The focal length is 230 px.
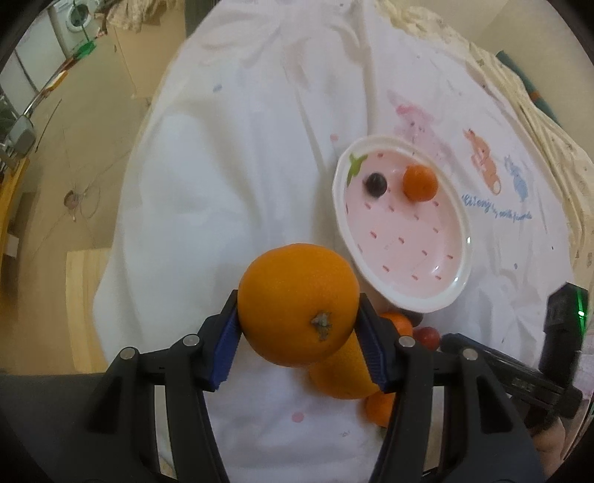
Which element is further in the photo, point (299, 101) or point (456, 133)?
point (456, 133)

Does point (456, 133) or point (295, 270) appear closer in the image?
point (295, 270)

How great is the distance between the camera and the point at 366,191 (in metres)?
0.232

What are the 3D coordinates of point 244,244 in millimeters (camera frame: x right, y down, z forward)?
(-40, 4, 167)

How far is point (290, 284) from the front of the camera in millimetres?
87

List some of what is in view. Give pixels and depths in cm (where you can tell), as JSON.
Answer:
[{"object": "pink plate", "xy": [446, 260], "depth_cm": 23.0}, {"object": "wooden floor", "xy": [74, 167]}]

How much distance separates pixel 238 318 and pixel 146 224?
0.403ft

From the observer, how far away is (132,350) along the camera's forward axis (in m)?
0.062

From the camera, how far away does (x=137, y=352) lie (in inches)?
2.44

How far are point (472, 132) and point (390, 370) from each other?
1.599 ft

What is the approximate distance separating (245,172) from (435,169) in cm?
23.8

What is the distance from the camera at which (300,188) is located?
0.201 m

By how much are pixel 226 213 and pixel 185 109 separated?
127mm

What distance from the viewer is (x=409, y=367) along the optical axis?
0.060m

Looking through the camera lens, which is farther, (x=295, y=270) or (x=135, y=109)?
(x=135, y=109)

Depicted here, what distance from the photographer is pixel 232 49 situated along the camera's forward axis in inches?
8.32

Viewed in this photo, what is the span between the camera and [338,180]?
0.653 feet

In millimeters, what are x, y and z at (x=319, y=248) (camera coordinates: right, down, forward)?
(10, 4, 106)
